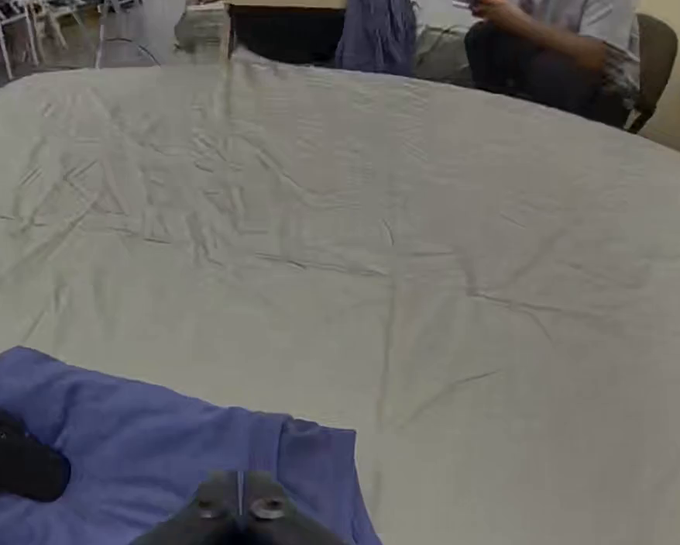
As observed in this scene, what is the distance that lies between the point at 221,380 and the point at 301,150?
1.319ft

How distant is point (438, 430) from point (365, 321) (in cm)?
11.7

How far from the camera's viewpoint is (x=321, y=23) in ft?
3.367

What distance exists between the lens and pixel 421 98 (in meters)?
0.871

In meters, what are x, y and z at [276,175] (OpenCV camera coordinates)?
(-0.081, -0.127, 0.562)

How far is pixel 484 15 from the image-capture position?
45.66 inches

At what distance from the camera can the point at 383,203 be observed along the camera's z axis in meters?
0.536

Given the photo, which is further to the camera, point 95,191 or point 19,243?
point 95,191

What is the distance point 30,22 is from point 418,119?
378.1cm

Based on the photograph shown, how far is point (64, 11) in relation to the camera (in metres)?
3.789

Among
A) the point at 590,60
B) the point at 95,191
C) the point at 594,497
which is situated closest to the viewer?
the point at 594,497

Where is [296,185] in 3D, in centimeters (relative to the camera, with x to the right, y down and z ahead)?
(-5.3, -10.9, 54.5)

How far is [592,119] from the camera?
4.010 feet

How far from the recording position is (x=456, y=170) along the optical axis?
628 millimetres

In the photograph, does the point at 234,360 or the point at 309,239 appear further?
the point at 309,239

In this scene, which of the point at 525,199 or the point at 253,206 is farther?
the point at 525,199

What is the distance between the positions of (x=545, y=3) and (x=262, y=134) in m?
1.108

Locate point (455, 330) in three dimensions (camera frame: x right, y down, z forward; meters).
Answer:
(0.105, 0.051, 0.389)

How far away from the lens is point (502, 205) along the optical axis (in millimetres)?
565

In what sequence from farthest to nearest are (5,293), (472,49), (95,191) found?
(472,49)
(95,191)
(5,293)

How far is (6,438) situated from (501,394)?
1.158 feet

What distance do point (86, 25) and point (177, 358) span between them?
562.6cm

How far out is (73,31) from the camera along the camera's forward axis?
3897mm
